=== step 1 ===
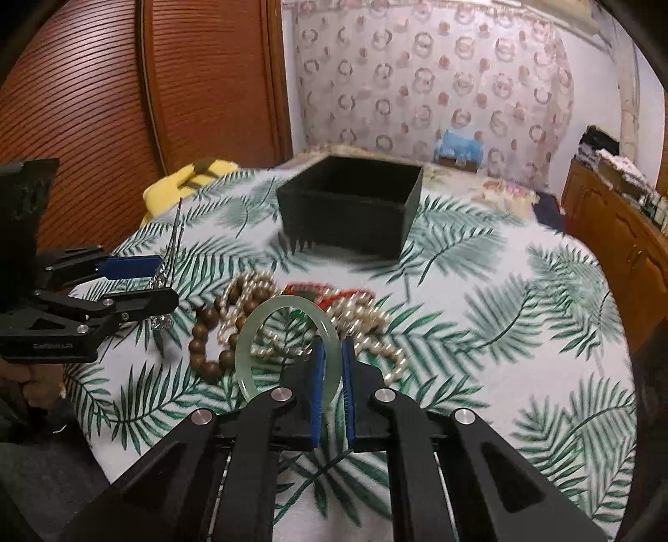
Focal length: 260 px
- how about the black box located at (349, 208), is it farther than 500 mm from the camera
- no
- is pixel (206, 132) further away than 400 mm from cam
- yes
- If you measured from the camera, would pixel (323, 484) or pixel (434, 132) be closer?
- pixel (323, 484)
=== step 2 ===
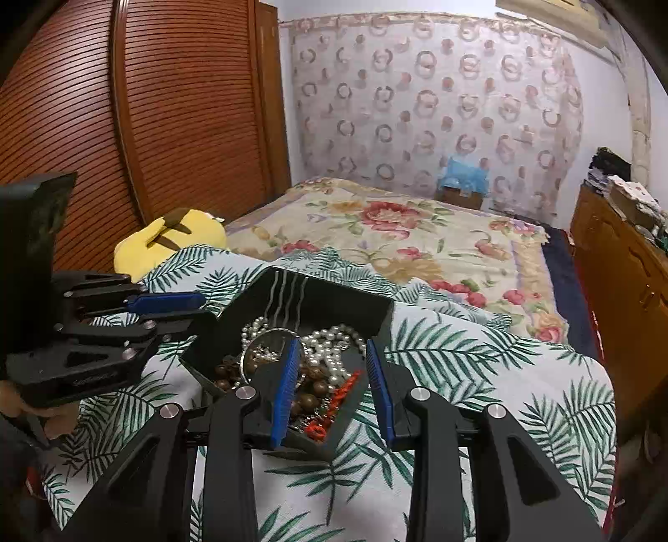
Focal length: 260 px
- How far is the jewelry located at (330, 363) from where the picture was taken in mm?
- approximately 205 mm
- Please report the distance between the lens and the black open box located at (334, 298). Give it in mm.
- approximately 226 mm
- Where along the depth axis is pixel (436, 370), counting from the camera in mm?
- approximately 207 mm
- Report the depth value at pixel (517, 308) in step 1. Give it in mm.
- approximately 182 mm
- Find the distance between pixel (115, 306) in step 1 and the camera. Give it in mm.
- approximately 107 mm
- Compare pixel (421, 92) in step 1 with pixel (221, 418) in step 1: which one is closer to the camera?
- pixel (221, 418) in step 1
